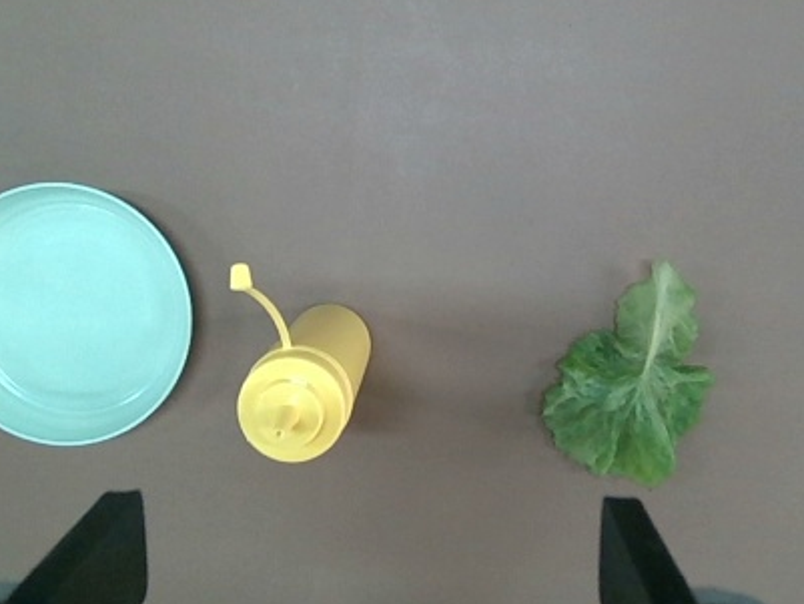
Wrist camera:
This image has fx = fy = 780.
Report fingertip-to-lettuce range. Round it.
18 in
